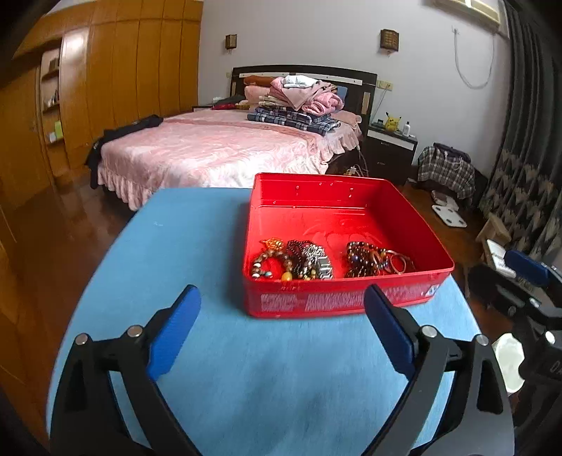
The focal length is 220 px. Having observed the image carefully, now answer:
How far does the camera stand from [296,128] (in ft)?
4.094

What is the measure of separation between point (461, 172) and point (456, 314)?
2015 millimetres

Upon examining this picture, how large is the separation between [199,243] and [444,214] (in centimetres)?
187.1

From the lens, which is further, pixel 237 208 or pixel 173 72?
pixel 173 72

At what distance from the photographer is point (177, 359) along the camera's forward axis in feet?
0.545

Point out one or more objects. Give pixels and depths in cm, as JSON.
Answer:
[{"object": "blue table", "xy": [246, 386], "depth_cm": 15.6}]

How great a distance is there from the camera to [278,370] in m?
0.171

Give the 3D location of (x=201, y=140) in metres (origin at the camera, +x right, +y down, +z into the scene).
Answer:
(-0.377, -0.420, 0.900)

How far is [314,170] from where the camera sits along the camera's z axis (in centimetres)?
115.6

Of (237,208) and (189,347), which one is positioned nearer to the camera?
(189,347)

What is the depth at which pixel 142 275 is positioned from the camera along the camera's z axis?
9.57 inches

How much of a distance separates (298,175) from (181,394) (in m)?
0.342

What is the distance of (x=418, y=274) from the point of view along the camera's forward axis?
0.186 m

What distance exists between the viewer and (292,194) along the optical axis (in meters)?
0.375

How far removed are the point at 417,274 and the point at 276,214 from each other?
0.815 ft

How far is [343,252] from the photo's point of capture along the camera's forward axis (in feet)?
0.997

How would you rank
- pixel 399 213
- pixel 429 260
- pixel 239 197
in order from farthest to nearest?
pixel 239 197, pixel 399 213, pixel 429 260

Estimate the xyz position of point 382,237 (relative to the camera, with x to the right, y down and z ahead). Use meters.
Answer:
(0.170, 0.013, 0.339)
